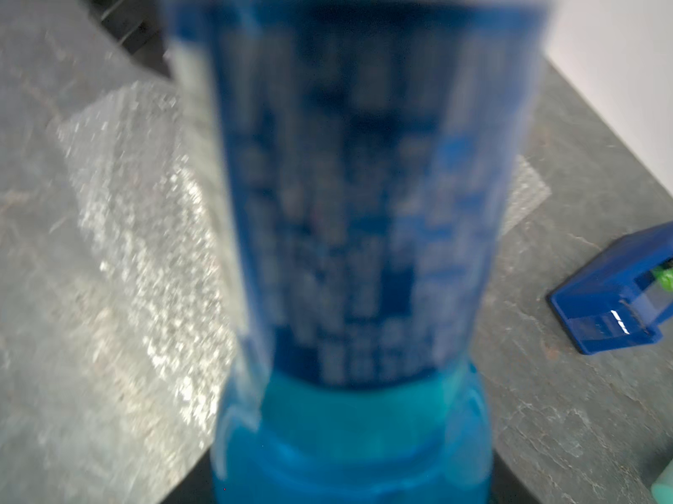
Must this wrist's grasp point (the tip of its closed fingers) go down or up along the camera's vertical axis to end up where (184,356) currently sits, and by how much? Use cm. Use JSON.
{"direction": "down", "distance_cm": 2.5}

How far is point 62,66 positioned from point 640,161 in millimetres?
675

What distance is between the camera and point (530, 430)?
0.809ft

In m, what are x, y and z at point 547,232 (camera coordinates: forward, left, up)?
(0.308, -0.236, 0.021)

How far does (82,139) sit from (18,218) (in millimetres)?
77

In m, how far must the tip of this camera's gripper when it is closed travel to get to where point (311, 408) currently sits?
0.11

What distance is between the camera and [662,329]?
299 millimetres

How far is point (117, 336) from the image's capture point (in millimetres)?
216

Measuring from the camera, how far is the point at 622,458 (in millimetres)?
254

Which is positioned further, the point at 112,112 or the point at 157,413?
the point at 112,112

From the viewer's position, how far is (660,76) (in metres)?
0.34

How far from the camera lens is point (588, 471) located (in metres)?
0.24

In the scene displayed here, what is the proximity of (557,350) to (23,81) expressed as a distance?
548mm

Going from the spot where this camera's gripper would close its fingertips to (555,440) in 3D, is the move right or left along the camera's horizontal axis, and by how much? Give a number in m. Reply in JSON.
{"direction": "right", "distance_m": 0.191}

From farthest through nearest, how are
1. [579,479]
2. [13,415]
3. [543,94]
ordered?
[543,94] → [579,479] → [13,415]

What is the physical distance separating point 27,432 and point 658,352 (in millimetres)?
551

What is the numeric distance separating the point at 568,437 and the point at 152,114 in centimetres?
47.1

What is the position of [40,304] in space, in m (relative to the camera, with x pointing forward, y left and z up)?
(0.214, 0.217, -0.036)

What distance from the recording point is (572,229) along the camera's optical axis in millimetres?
315

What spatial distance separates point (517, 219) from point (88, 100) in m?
0.44

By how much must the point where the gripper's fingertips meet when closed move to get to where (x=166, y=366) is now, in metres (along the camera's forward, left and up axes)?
(0.120, 0.129, -0.030)

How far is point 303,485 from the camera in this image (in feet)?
0.22

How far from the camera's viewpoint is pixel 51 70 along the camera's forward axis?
26.5cm

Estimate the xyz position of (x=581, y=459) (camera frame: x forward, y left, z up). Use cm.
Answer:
(24.7, -21.7, -17.1)

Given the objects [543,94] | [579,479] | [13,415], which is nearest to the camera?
[13,415]

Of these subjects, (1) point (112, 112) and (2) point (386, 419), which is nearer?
(2) point (386, 419)

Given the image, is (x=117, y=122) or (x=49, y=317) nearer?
(x=49, y=317)
